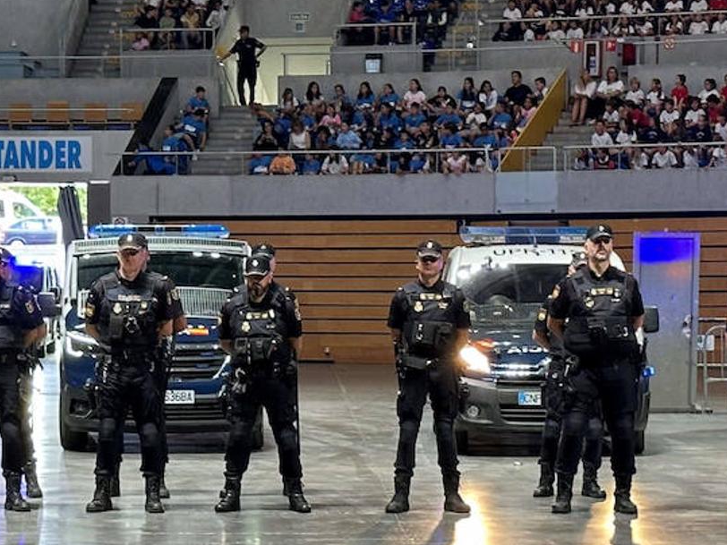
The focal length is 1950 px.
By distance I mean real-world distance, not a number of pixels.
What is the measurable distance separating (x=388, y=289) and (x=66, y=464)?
15868 mm

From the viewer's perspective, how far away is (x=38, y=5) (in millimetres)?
38781

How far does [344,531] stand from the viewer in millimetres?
13218

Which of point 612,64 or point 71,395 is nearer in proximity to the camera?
point 71,395

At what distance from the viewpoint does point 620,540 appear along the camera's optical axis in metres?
12.8

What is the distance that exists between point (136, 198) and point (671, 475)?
17.3 metres

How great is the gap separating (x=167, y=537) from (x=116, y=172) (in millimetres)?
20452

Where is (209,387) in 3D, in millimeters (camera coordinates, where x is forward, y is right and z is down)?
(18373, -1450, 1091)

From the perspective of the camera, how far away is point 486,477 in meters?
16.5

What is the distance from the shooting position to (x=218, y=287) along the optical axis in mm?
19421

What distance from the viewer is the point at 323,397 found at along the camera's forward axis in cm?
2574

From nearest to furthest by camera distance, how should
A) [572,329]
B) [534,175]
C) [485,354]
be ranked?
[572,329] < [485,354] < [534,175]

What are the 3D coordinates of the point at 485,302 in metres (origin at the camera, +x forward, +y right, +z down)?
(19.28, 1.21, 0.30)

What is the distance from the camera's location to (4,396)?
556 inches

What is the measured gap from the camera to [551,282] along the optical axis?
762 inches

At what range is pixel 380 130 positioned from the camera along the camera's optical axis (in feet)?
109

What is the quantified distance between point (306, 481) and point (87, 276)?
4.16 metres

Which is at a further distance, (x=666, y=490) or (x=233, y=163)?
(x=233, y=163)

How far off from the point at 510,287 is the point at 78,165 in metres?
15.2

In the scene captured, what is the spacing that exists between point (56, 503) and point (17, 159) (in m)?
19.0

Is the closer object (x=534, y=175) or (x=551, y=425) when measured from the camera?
(x=551, y=425)

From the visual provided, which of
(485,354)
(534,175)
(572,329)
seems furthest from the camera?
(534,175)

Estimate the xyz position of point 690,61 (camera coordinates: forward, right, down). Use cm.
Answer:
(3395, 570, -368)
